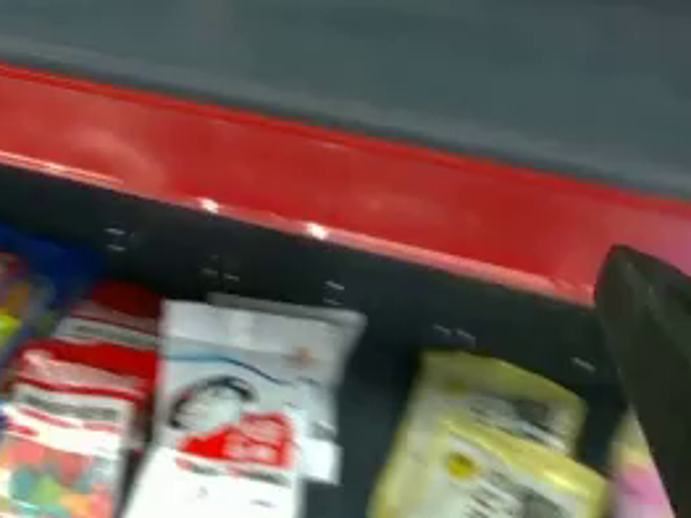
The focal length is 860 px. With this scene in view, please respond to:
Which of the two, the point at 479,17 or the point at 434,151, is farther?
the point at 479,17

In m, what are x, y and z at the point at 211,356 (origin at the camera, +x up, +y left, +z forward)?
(-0.081, 0.111, 0.716)

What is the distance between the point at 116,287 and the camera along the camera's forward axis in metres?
0.835

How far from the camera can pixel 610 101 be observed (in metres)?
0.361

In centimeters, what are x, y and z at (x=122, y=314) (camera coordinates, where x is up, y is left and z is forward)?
(-5.2, 21.0, 80.2)

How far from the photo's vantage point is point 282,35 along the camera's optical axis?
38.3 cm

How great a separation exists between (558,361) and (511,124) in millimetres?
491

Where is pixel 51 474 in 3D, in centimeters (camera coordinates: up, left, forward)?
(-17.0, 22.9, 65.0)

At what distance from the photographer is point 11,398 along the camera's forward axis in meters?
0.687

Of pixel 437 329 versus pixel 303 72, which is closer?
pixel 303 72

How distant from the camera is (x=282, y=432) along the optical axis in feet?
2.230

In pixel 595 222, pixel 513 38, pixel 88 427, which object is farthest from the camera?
pixel 88 427

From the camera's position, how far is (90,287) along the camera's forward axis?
2.721ft

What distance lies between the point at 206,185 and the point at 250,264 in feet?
1.553

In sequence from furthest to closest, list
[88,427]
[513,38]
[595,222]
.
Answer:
[88,427]
[513,38]
[595,222]

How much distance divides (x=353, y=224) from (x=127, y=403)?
40.8 centimetres

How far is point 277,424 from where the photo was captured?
0.682 meters

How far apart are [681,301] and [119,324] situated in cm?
71.5

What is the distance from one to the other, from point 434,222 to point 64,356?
479 mm

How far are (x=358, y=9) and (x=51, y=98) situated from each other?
0.484 feet

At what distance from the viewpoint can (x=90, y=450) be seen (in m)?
0.659

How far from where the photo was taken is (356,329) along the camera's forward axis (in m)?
0.795
